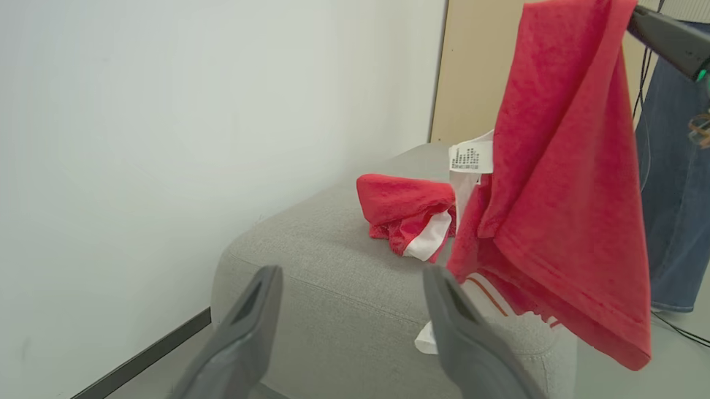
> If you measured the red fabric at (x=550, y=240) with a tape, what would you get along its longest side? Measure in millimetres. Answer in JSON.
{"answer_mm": 252}
